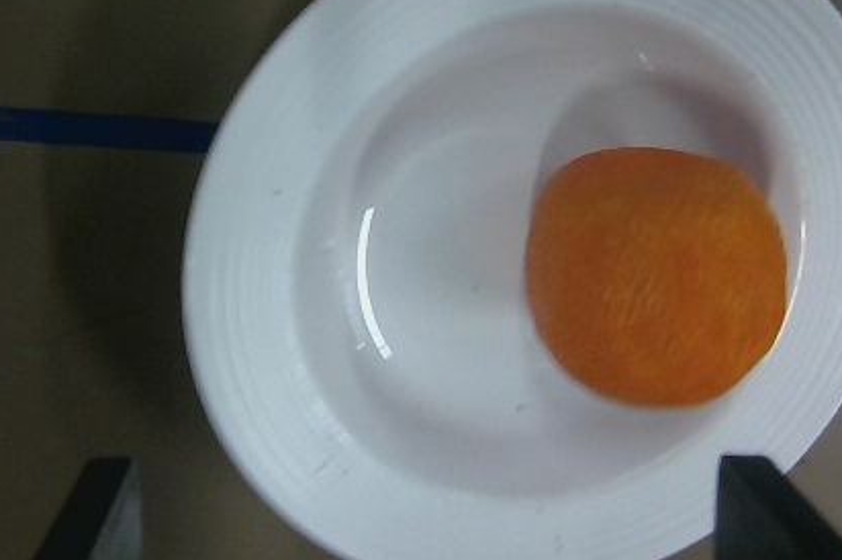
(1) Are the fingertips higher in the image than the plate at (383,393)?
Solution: no
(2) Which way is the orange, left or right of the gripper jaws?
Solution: right
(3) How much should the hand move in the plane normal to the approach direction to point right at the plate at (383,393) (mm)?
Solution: 1 left, 36 down
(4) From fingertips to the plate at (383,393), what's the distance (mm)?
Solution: 139
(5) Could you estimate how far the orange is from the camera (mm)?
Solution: 244
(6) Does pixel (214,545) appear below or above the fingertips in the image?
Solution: below
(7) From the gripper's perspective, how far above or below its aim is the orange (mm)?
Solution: 20 up
